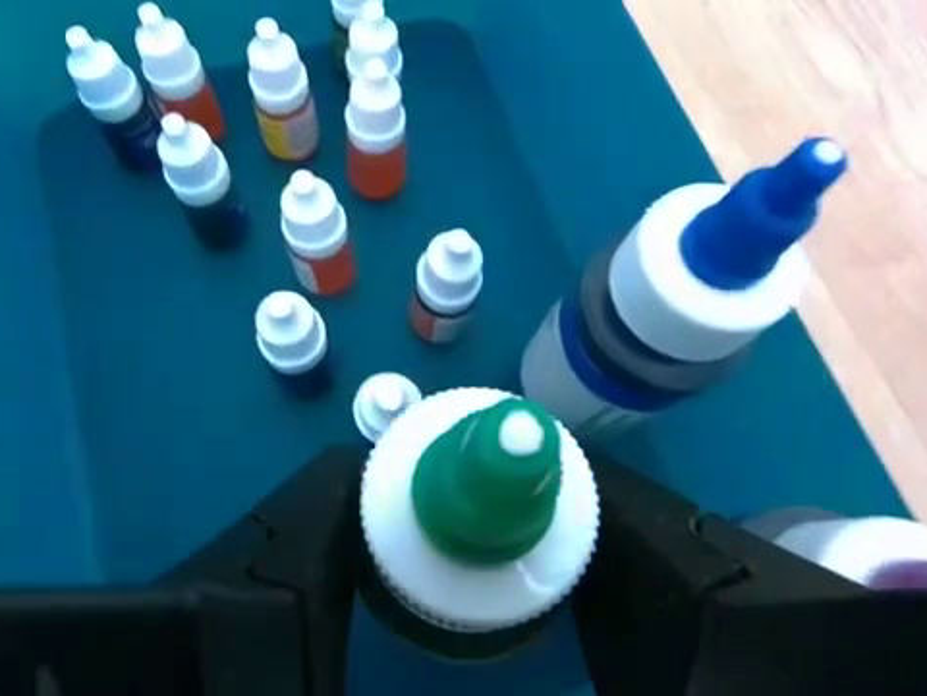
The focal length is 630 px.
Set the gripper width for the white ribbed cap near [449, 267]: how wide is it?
about 0.7 in

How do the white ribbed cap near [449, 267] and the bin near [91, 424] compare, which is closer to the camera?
the white ribbed cap

